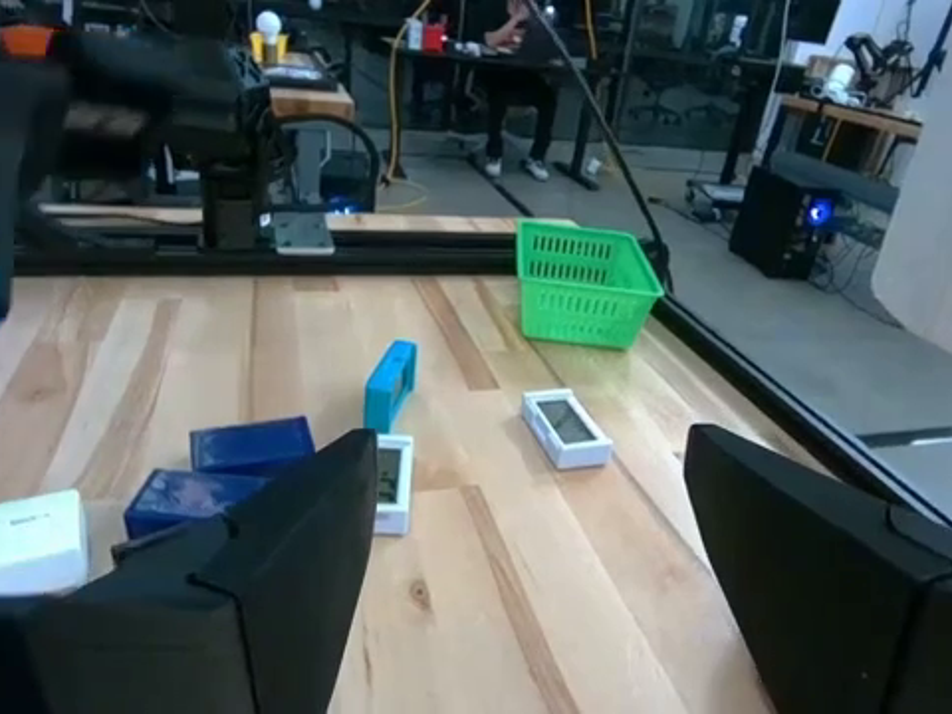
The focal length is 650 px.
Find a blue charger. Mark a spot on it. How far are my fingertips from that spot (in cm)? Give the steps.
Where the fingertips would meet: at (547, 463), depth ≈ 10.9 cm
Blue charger: at (248, 449), depth ≈ 33.9 cm
Ahead = object depth - fingertip depth = 33.9 - 10.9 = 23.0 cm
Right of the fingertips ≈ -13.5 cm
Down from the fingertips ≈ 3.2 cm
Straight-line distance = √(ahead² + right² + down²) = √(23.0² + (-13.5)² + 3.2²) = 26.9 cm
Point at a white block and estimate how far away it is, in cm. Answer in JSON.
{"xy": [16, 554], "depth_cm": 25.0}
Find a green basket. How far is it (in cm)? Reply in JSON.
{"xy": [566, 290], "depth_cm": 50.1}
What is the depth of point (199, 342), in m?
0.463
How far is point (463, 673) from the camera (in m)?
0.258
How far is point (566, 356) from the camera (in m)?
0.510
